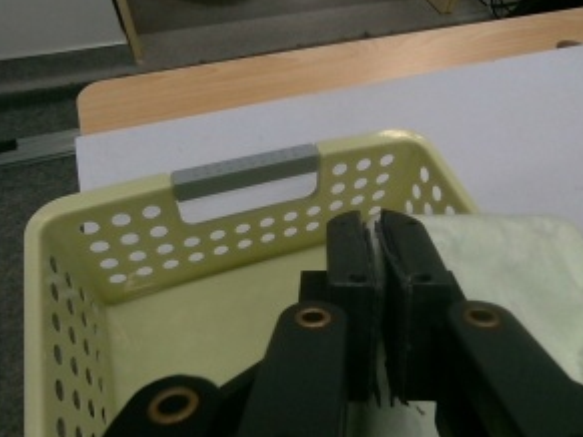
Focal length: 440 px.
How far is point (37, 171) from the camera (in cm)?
109.9
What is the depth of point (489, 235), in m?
0.115
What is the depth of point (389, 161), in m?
0.277
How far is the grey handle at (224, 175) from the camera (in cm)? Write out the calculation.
Real span ≈ 7.9 cm
Edges: (172, 187), (319, 155)
Apparent span = sqrt((319 - 172)^2 + (187 - 155)^2) = 150 px
Distance from the camera = focal length * real span / apparent span = 440 * 7.9 / 150 = 23.2 cm
